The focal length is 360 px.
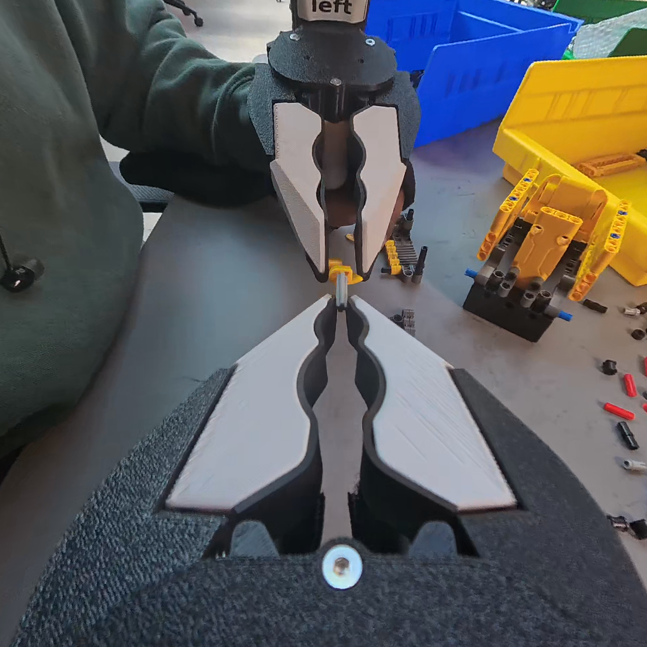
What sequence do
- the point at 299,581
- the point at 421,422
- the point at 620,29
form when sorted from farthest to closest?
the point at 620,29 > the point at 421,422 > the point at 299,581

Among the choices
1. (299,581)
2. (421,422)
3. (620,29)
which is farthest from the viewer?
(620,29)

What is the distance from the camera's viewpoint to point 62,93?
0.790ft

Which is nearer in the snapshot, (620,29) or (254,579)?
(254,579)

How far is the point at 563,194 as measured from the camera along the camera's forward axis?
256 millimetres

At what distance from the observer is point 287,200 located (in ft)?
0.58

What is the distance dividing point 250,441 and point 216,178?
32.2 centimetres

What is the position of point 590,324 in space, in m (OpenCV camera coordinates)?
(0.200, 0.000, 0.256)

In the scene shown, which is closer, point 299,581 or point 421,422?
point 299,581

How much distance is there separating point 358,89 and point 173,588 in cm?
22.7

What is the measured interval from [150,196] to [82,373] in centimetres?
23.9

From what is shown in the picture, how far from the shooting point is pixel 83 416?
207mm

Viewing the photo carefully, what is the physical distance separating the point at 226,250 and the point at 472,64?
33.3 cm

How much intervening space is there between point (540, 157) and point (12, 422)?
41.9cm

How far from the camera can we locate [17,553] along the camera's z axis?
0.17 meters

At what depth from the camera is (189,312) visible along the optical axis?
25.9 cm

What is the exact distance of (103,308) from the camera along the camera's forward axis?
230 mm

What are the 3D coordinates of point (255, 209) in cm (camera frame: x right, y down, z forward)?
(-6.1, -10.6, 34.3)

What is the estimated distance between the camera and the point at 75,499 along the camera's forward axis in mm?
180

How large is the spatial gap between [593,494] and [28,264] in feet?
1.05

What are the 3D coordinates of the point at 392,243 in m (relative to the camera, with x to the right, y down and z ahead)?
(0.060, -0.067, 0.301)

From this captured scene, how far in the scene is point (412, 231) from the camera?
32.7 cm

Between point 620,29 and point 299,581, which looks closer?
point 299,581
